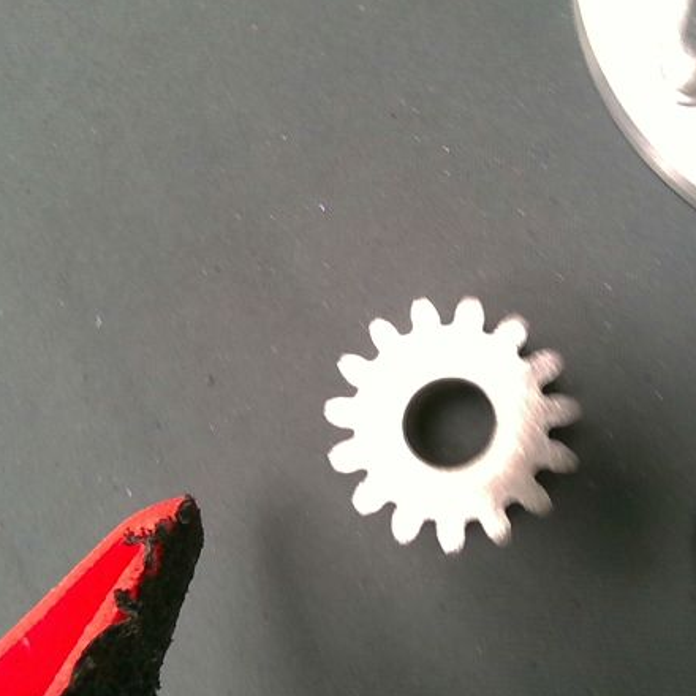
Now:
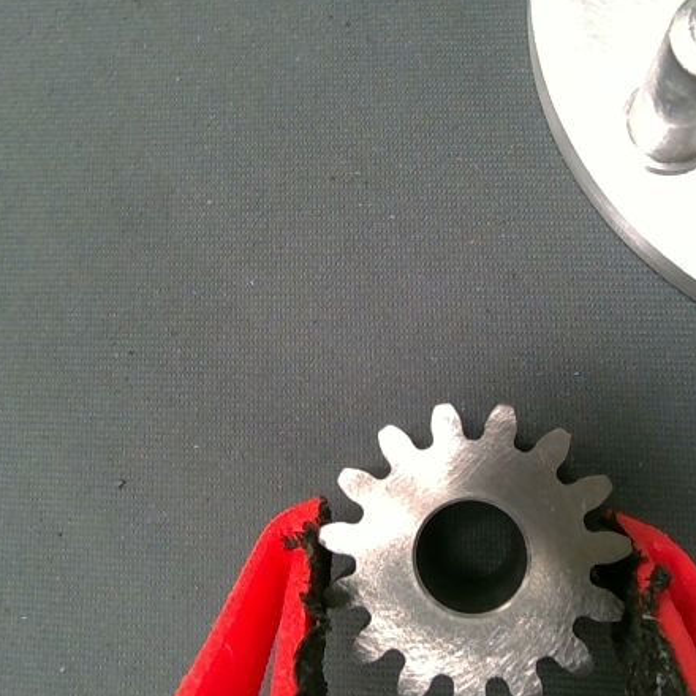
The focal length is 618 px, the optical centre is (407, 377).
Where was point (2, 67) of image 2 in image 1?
[99, 18]
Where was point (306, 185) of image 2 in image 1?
[369, 122]
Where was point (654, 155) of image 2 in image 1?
[683, 90]
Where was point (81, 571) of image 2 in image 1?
[176, 455]
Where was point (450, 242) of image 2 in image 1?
[497, 171]
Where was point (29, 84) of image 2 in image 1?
[123, 34]
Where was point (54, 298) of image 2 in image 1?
[149, 222]
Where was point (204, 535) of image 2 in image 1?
[281, 425]
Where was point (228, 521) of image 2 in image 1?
[302, 412]
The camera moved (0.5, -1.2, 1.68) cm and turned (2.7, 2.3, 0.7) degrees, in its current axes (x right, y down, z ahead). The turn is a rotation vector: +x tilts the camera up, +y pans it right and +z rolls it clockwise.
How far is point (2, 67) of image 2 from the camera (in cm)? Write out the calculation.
Same point in image 1: (99, 18)
Lens distortion: too large to triangulate
Estimated depth ≈ 12.4 cm
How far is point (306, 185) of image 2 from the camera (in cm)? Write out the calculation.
Same point in image 1: (369, 122)
Lens distortion: small
With the camera's turn undone = (369, 122) rotated by (-2.7, -2.3, -0.7) degrees = (342, 155)
Disparity in x = 342 - 306 = 36 px
Pixels from centre = 342 - 407 = -65 px
Depth = (focal length * move right - pixels from centre * move ahead) / disparity = (618 * 0.5 - (-65) * 1.68) / 36 = (309 - (-109.2)) / 36 = 418.2 / 36 = 11.6 cm
